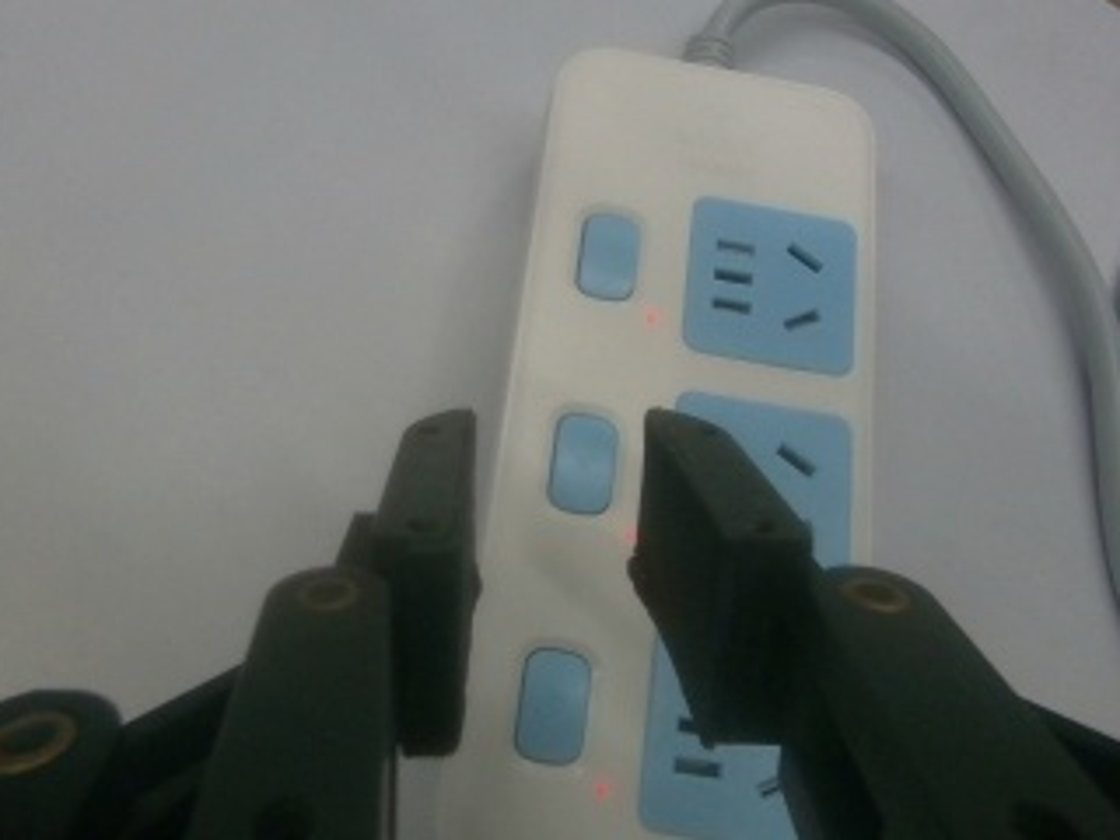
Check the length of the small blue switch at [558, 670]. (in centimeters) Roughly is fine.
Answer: 2 cm
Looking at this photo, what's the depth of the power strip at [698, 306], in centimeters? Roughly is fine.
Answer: 15 cm
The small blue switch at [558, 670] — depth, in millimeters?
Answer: 131 mm
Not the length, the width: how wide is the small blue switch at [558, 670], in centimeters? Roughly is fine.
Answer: 1 cm
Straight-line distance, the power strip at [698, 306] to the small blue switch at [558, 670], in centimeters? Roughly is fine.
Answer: 7 cm
